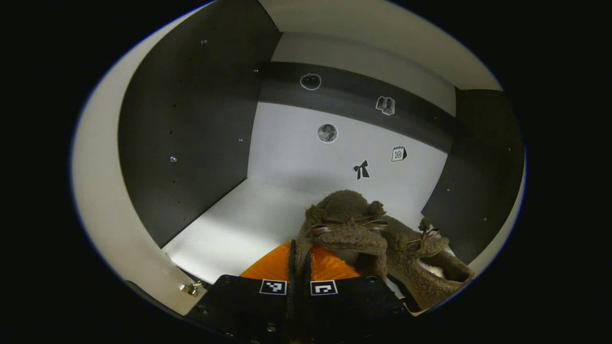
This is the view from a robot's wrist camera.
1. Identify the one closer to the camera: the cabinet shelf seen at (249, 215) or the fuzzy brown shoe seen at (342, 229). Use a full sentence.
Between the cabinet shelf seen at (249, 215) and the fuzzy brown shoe seen at (342, 229), the one more in the foreground is the fuzzy brown shoe.
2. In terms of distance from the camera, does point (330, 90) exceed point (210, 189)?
Yes.
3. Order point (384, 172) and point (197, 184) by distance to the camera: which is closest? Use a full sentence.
Weighing point (384, 172) against point (197, 184) for camera distance, the nearer is point (197, 184).
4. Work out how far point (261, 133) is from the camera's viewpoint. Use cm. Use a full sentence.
Seen from the camera, point (261, 133) lies at a depth of 31.2 cm.
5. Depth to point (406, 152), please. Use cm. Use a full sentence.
Point (406, 152) appears at a camera distance of 29.4 cm.
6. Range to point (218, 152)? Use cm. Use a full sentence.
Along the camera's viewing axis, point (218, 152) is 21.3 cm out.
